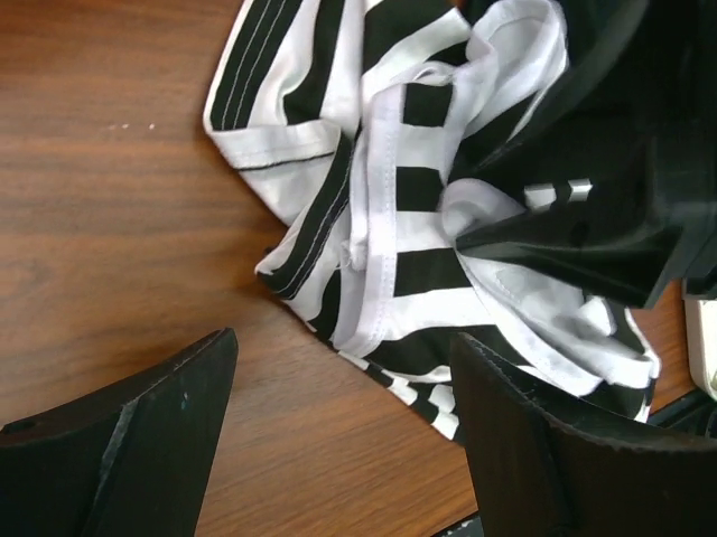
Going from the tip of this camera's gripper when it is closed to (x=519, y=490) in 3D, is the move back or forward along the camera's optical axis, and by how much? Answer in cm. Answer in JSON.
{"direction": "back", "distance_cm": 6.3}

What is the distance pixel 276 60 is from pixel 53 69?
88 mm

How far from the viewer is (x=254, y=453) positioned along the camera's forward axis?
204 mm

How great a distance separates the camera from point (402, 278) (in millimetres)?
194

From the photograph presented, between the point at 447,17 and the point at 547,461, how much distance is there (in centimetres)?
20.7

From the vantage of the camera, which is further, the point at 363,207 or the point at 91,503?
the point at 363,207

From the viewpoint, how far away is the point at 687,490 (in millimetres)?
46

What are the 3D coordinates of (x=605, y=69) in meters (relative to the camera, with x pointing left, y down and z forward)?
(-0.075, -0.063, 0.135)

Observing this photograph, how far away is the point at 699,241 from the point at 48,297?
0.204 meters

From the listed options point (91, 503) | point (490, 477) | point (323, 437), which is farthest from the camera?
point (323, 437)

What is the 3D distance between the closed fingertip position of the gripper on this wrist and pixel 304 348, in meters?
0.073

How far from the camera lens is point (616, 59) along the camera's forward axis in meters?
0.131

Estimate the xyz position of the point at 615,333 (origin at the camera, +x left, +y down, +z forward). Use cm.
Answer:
(-11.8, 2.9, 20.5)

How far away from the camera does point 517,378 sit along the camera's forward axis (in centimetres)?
10.1

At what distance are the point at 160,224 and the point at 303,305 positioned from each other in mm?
69

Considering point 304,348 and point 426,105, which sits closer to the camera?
point 426,105

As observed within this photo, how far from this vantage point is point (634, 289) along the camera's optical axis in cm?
15.0

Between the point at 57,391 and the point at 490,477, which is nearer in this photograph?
the point at 490,477

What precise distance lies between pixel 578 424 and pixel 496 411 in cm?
2.6

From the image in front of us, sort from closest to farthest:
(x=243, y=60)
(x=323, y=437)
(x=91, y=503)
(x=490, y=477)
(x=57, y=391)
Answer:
(x=91, y=503) < (x=490, y=477) < (x=57, y=391) < (x=243, y=60) < (x=323, y=437)

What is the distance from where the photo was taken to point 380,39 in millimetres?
188

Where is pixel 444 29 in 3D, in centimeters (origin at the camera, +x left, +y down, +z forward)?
(-3.8, -11.8, 21.1)

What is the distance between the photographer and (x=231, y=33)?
0.630 feet

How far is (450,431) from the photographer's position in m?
0.262

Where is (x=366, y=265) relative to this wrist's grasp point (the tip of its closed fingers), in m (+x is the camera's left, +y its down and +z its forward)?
(-0.009, -0.027, 0.047)

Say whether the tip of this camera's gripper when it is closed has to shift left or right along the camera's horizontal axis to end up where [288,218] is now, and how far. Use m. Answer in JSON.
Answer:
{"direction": "left", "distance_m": 0.026}

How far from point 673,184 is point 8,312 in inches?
8.15
